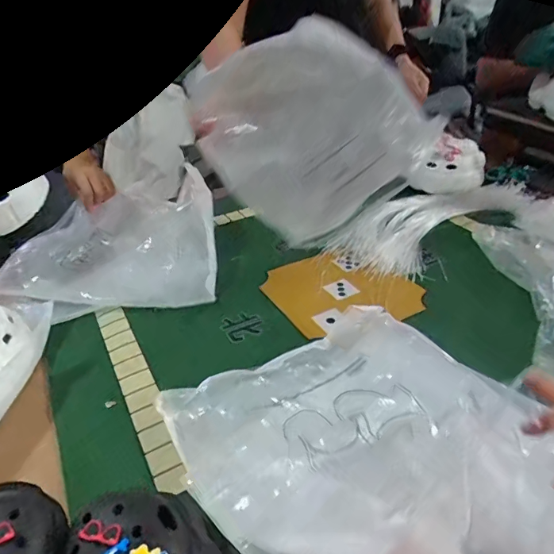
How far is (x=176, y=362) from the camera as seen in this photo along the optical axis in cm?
57.8

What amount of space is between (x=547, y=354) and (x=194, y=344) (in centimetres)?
44.6

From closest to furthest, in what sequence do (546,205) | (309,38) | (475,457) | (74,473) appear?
(475,457)
(74,473)
(309,38)
(546,205)

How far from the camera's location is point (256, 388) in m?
0.521

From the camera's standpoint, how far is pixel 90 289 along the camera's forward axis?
71.7 centimetres

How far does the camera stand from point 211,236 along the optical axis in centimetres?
76.1

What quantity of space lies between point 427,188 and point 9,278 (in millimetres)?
834

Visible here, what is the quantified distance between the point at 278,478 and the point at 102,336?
1.194ft

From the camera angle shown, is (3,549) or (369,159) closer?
(3,549)

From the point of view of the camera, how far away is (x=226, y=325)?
647 millimetres

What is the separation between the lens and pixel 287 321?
2.140 ft

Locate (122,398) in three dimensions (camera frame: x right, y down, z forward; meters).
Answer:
(-0.186, 0.147, 0.540)

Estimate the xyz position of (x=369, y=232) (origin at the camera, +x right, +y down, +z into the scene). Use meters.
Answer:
(0.177, -0.086, 0.855)

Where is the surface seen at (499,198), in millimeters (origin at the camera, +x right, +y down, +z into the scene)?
(485, -172, 975)

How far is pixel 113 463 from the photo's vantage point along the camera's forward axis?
46.5 centimetres

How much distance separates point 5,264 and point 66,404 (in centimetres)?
30.1

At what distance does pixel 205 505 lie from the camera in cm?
40.1

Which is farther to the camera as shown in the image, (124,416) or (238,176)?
(238,176)

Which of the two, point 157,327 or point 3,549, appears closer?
point 3,549

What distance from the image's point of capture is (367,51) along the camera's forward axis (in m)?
0.645

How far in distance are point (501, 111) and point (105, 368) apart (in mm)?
1316

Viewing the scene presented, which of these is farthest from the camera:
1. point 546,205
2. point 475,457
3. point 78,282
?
point 546,205

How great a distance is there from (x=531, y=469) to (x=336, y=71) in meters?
0.565
